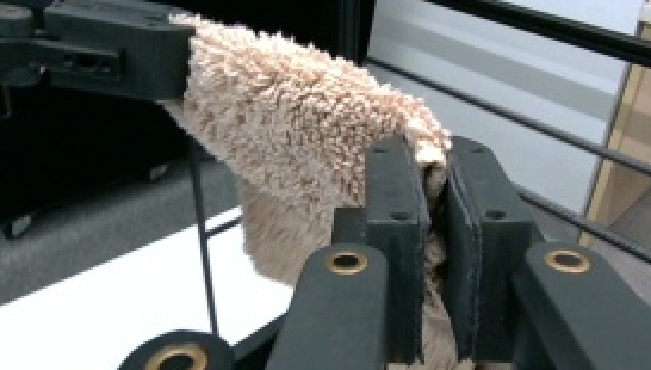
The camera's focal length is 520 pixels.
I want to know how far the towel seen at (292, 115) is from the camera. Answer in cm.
~14.5 cm.
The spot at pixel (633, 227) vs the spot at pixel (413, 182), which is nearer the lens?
The spot at pixel (413, 182).
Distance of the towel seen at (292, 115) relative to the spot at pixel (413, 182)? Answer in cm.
~6.4 cm.
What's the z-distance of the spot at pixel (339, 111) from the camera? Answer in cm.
~13.5 cm.
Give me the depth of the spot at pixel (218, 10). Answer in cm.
~138.2 cm.
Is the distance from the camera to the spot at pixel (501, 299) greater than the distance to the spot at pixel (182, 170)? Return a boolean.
False
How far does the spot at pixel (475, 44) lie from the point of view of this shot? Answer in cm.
~144.1 cm.
